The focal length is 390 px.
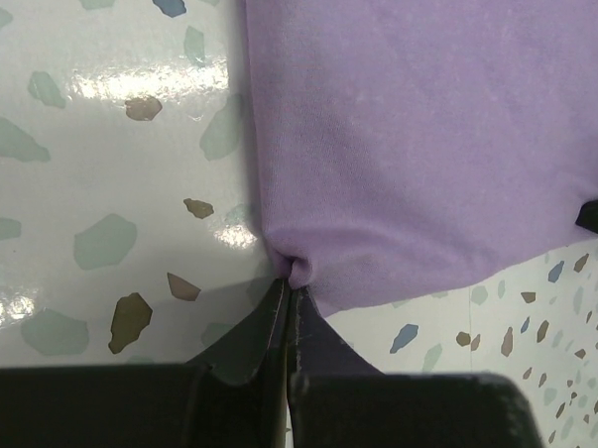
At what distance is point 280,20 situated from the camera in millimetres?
125

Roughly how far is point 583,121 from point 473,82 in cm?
9.2

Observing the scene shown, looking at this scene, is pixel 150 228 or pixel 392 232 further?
pixel 392 232

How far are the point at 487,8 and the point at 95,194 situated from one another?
17.6 centimetres

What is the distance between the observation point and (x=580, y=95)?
0.679 ft

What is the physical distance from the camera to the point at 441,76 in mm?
162

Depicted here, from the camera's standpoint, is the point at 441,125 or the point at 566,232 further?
the point at 566,232

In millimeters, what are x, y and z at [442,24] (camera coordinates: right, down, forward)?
(60, -83, 158)

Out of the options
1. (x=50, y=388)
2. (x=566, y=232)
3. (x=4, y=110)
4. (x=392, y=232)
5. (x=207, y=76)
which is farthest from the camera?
(x=566, y=232)

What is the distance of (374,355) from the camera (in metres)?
0.184

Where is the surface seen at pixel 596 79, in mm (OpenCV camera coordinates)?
(169, -82, 211)

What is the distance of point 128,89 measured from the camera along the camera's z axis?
4.52 inches

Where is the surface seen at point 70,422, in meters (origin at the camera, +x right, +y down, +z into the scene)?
(-0.018, 0.016, 0.031)

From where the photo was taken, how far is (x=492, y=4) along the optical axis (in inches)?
6.63

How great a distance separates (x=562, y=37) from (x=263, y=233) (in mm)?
186

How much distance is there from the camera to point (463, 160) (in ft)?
0.576

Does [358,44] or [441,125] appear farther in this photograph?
[441,125]

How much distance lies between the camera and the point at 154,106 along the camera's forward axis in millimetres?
119

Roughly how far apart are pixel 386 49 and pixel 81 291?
0.135 meters

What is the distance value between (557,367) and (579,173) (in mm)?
152

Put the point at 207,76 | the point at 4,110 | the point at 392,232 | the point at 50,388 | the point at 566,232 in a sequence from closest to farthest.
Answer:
the point at 50,388
the point at 4,110
the point at 207,76
the point at 392,232
the point at 566,232

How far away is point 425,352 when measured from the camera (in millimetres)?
202

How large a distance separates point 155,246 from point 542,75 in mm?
201
